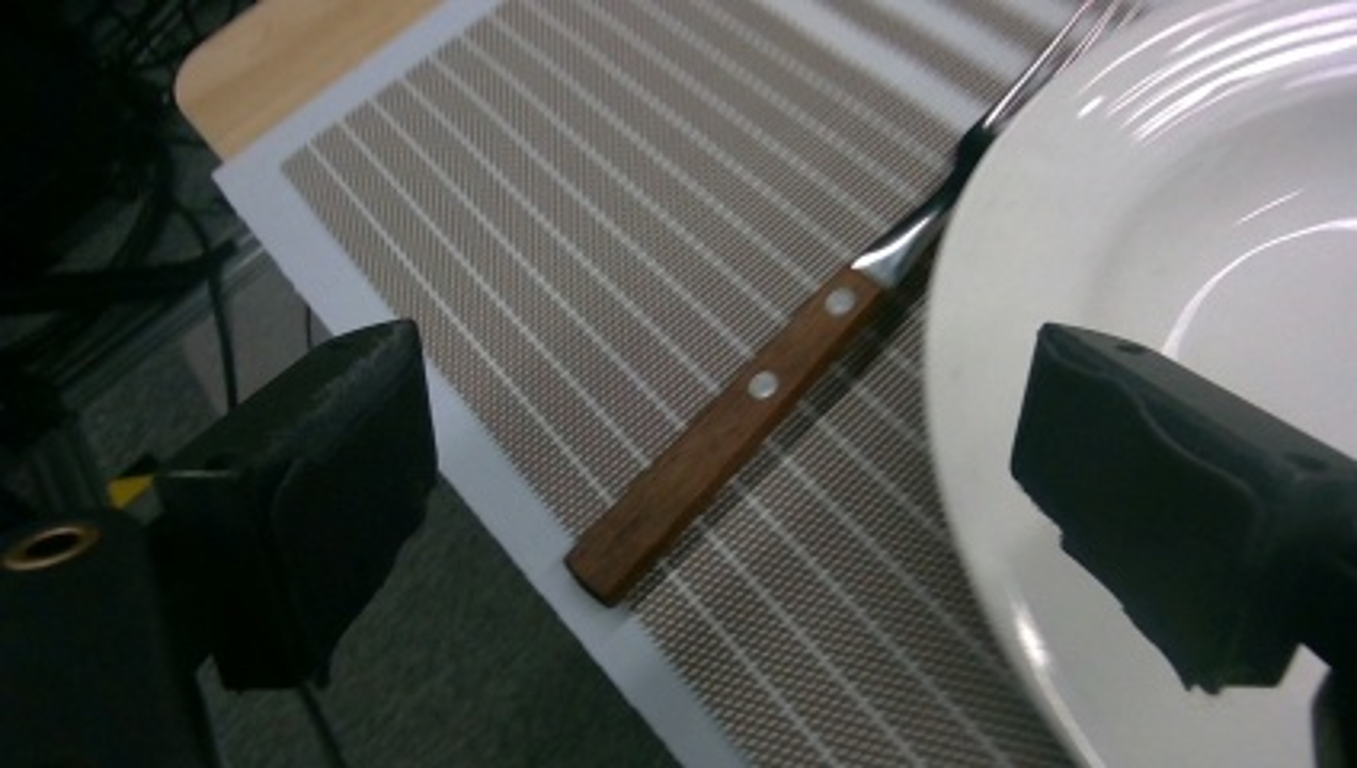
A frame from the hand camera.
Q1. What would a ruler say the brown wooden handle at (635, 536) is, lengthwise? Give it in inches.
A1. 4.2 in

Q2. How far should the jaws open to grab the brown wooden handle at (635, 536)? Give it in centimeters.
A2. 1.5 cm

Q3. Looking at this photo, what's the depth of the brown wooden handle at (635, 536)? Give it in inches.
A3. 6.4 in

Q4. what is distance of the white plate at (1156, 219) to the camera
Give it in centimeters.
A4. 16.2 cm

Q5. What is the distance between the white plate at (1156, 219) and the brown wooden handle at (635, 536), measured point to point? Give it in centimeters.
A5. 14.3 cm

